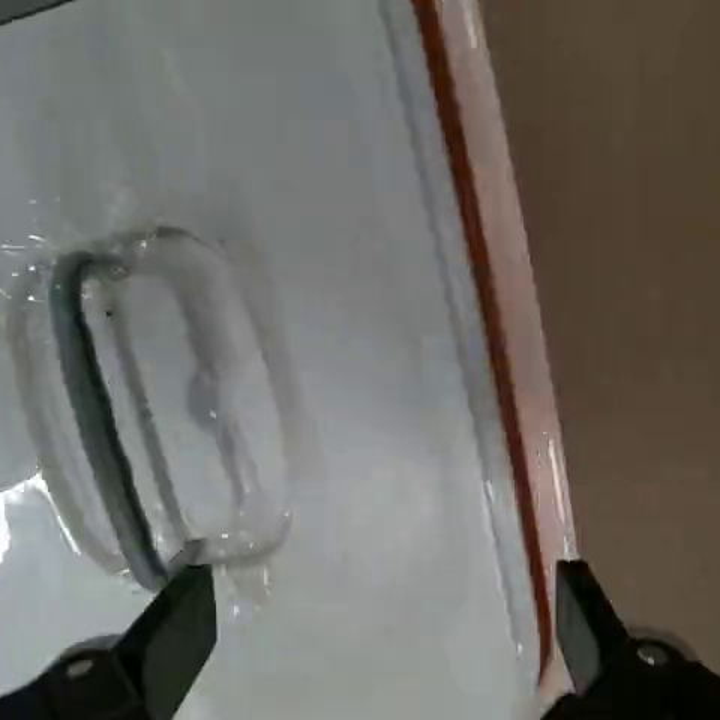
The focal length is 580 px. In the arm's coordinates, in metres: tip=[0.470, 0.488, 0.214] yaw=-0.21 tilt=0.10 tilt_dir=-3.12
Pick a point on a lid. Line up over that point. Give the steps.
Lid: at (267, 128)
Where the gripper would land: (411, 501)
Error right in the picture ≈ -0.045 m
Error up in the picture ≈ 0.125 m
Picture right, in the arm's axes = (cos(yaw), sin(yaw)) = (cos(-0.21), sin(-0.21)) = (0.978, -0.208)
Picture up, in the arm's axes = (-sin(yaw), cos(yaw)) = (0.208, 0.978)
Move = error right × picture right + error up × picture up = -0.045 × (0.978, -0.208) + 0.125 × (0.208, 0.978) = (-0.018, 0.132) m
Goal = tip + move = (0.470, 0.488) + (-0.018, 0.132) = (0.452, 0.620) m
Length of the move = √((-0.018)² + 0.132²) = 0.133 m
Already lined up (within 0.02 m)? 0.133 ≥ 0.02, so no
